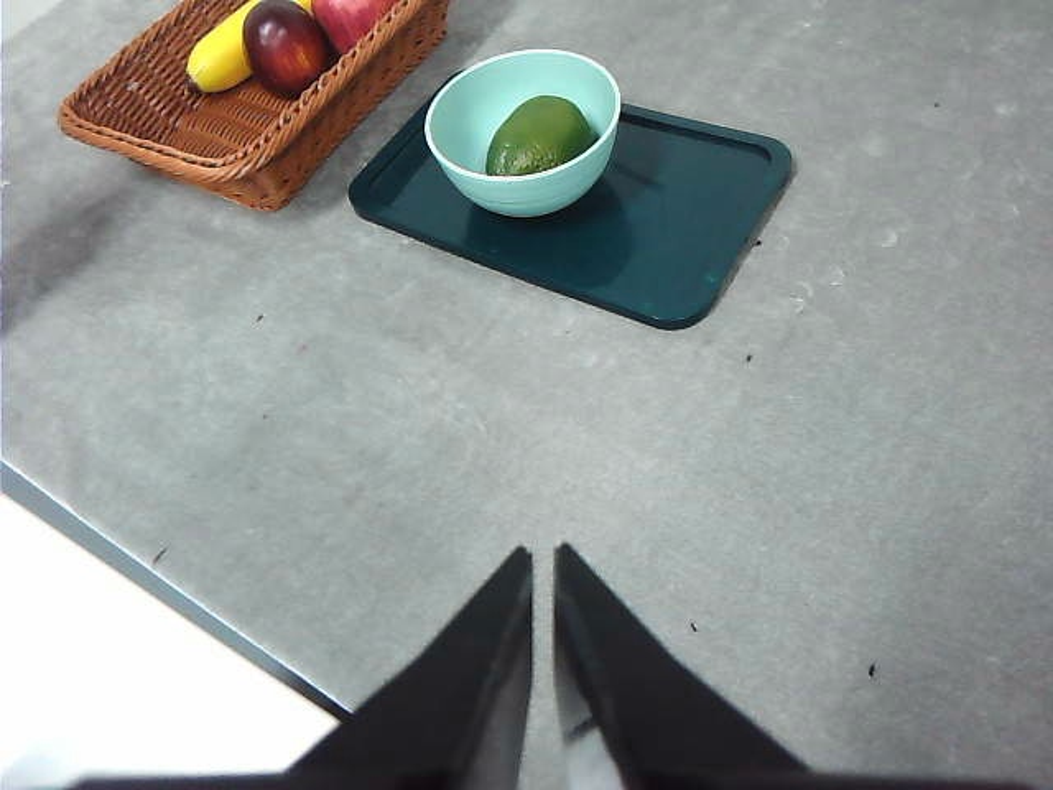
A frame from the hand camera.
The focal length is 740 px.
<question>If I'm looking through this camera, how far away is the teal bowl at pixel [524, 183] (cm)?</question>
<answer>42.6 centimetres</answer>
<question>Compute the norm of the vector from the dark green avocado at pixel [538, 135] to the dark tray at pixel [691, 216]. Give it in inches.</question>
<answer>4.2 inches</answer>
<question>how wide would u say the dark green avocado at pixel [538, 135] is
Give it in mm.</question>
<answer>67 millimetres</answer>
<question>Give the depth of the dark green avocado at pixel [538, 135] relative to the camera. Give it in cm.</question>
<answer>44.6 centimetres</answer>
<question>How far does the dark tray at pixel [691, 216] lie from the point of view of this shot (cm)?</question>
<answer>46.4 centimetres</answer>
